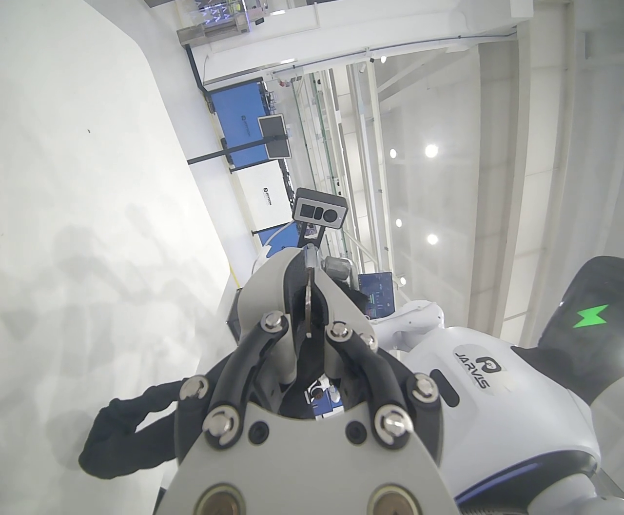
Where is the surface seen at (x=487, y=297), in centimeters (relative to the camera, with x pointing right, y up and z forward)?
(332.6, -54.7, 418.9)

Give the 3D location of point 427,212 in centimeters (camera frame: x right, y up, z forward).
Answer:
(236.5, 107.6, 454.0)

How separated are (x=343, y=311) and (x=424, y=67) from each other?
17.494 feet

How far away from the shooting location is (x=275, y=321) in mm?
90

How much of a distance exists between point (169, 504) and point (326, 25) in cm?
501.6

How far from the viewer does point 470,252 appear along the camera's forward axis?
406.2 cm

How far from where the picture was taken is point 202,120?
3.44m

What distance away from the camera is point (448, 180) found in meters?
4.00

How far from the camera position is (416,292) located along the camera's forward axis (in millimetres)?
5511

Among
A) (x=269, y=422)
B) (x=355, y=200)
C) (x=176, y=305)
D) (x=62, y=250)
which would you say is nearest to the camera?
(x=269, y=422)

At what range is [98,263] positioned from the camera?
0.26m

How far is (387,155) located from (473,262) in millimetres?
2750

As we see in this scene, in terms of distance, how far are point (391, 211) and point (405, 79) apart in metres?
2.49

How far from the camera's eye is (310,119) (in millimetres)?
4973

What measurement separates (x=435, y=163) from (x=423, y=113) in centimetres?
89.1

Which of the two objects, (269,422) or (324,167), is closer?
(269,422)

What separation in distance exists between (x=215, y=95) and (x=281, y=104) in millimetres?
1528

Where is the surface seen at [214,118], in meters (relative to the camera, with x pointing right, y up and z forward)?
(-1.599, 2.539, 3.870)

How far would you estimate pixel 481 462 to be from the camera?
0.29 m

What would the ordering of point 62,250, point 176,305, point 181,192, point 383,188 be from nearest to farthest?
point 62,250, point 176,305, point 181,192, point 383,188

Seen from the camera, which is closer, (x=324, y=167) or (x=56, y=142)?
(x=56, y=142)

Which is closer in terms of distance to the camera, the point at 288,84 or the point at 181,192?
the point at 181,192

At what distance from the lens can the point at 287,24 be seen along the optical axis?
10.981 feet
